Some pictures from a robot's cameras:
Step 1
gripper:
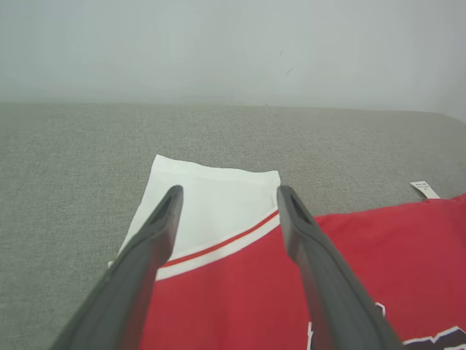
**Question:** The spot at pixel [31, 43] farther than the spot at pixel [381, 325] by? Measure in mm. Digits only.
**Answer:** 295

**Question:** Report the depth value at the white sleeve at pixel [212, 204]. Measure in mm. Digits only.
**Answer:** 219

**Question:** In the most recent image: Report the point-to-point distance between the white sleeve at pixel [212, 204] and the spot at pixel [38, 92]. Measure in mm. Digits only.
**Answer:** 426

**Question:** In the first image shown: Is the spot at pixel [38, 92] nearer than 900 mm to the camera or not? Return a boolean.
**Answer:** True

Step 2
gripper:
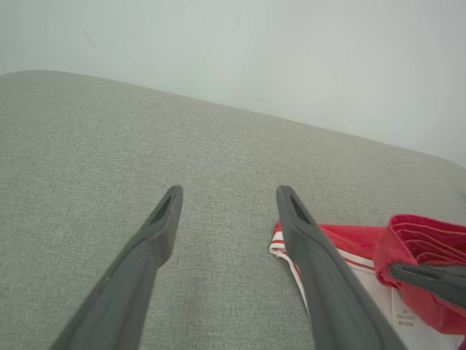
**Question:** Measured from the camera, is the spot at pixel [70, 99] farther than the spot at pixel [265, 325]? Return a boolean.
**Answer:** True

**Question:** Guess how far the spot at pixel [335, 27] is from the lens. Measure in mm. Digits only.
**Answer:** 515

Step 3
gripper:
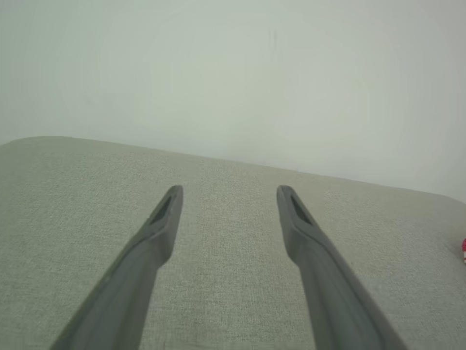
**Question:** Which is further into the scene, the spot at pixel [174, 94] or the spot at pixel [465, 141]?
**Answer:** spot at pixel [465, 141]

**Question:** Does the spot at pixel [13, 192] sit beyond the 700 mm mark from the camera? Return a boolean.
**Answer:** False

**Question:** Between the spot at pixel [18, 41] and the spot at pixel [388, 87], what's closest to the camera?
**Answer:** spot at pixel [18, 41]

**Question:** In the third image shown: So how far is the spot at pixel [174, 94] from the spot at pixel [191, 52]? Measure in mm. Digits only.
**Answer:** 101

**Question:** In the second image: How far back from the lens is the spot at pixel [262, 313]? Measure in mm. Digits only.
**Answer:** 182

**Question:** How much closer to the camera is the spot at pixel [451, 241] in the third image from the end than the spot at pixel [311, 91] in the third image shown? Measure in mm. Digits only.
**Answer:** 323

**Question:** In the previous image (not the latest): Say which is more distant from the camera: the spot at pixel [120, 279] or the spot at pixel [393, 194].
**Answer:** spot at pixel [393, 194]

